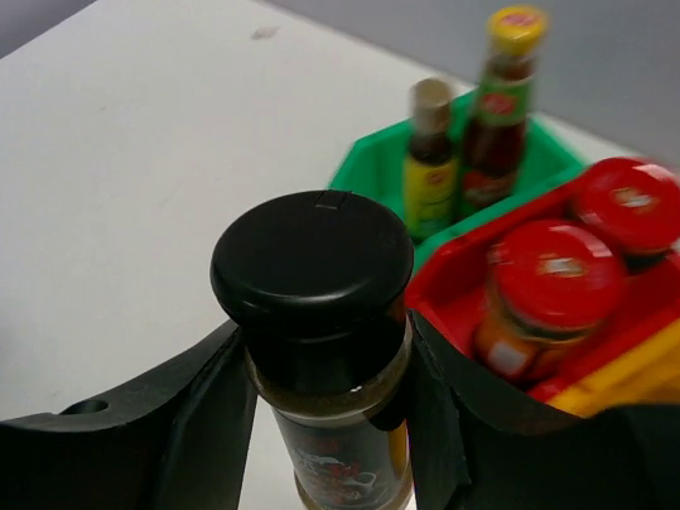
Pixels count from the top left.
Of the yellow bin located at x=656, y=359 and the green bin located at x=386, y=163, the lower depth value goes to the yellow bin.
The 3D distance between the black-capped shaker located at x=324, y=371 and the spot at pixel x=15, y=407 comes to 39.2 centimetres.
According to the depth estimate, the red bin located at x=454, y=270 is 35.7 centimetres from the camera.
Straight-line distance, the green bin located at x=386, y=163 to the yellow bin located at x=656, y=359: 24.8 centimetres.
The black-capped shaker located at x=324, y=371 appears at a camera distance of 10.2 centimetres.
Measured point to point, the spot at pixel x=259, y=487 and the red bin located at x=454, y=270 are 20.5 centimetres apart.
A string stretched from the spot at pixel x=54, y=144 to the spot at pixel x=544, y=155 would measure 51.0 centimetres.
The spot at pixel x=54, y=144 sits 55.6 centimetres from the camera.
